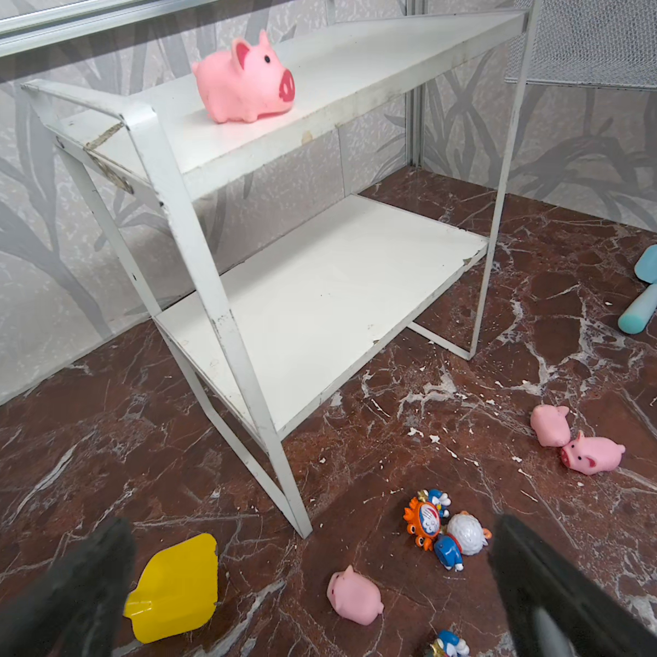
Prompt: Align with the yellow shovel: left or right?
Response: left

Prompt: What is the lateral distance, with direction, from the gripper tips to the pink pig near (x=247, y=87) in mm?
Response: 27 millimeters to the left

Prompt: how far is the yellow shovel in front of gripper along the direction its pointing
Report lengths in mm.
Response: about 134 millimeters

